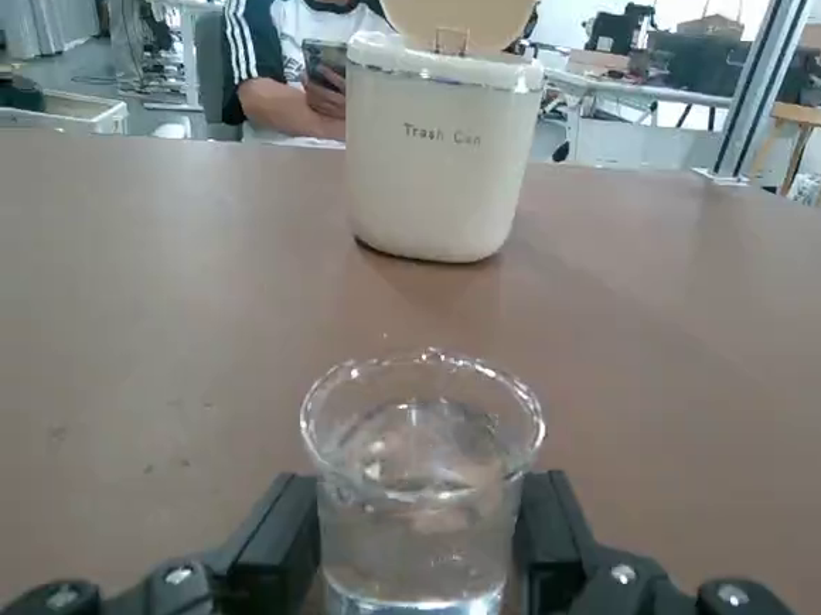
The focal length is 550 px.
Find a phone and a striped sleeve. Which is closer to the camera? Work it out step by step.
Phone: pixel (329, 54), depth ≈ 93.9 cm
Striped sleeve: pixel (252, 54), depth ≈ 105.8 cm
Comparison: 93.9 < 105.8
Closer: phone
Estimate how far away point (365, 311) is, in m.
0.320
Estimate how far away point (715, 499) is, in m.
0.223
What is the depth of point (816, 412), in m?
0.291
